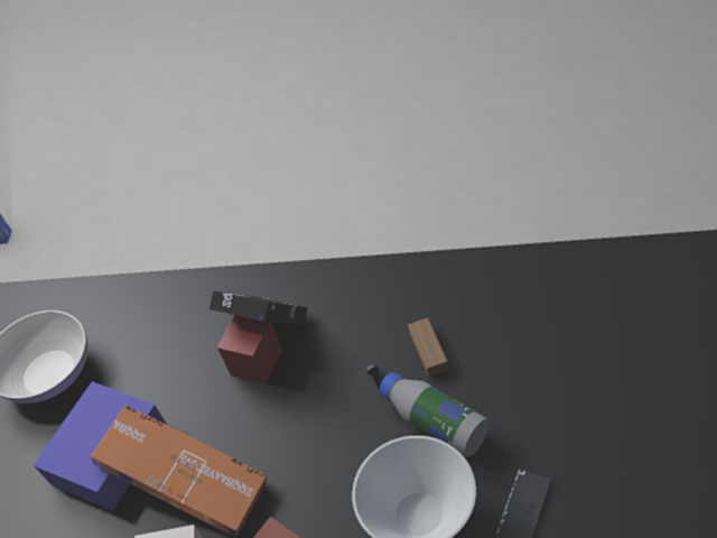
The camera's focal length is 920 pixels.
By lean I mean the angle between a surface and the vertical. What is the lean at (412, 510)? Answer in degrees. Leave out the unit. 90
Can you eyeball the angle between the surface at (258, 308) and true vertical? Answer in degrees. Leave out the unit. 55
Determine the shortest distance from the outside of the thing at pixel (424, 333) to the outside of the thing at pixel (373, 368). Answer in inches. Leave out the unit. 2.0
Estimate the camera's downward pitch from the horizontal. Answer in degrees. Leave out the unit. 49
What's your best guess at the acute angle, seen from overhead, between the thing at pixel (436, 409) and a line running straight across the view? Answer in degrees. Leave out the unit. 40
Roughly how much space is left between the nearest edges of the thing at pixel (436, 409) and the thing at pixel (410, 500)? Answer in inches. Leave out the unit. 0.9
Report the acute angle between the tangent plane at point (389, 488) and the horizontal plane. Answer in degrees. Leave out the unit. 56
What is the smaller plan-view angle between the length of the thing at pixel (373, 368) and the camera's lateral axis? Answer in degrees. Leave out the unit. 71
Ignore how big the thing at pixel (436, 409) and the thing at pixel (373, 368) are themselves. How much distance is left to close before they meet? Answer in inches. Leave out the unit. 0.2
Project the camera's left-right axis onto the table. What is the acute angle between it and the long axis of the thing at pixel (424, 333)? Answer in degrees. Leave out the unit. 73
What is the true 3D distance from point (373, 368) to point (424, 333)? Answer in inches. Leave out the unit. 2.9
